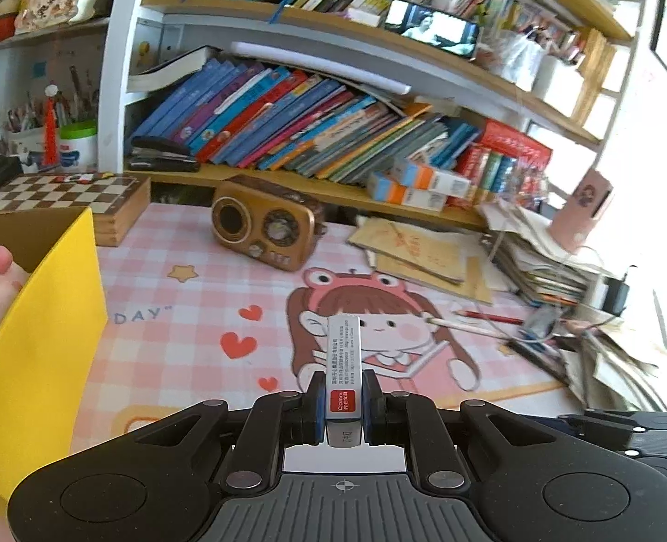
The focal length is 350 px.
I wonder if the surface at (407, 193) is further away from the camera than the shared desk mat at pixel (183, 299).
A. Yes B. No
A
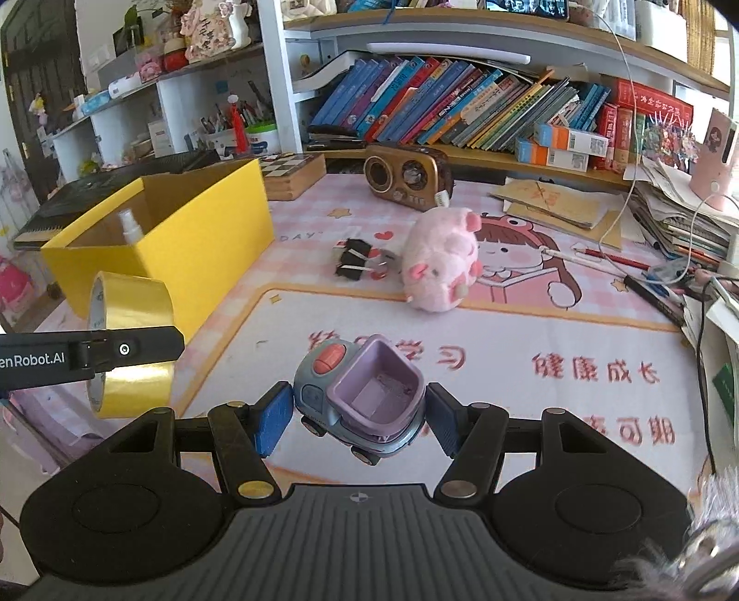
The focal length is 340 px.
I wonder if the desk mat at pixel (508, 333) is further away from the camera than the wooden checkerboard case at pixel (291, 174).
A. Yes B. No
B
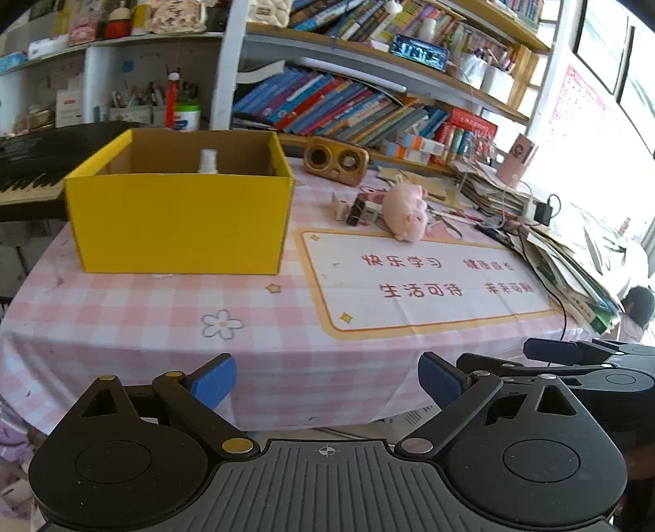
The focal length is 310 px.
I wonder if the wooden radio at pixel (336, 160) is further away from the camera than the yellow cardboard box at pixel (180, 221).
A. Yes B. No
A
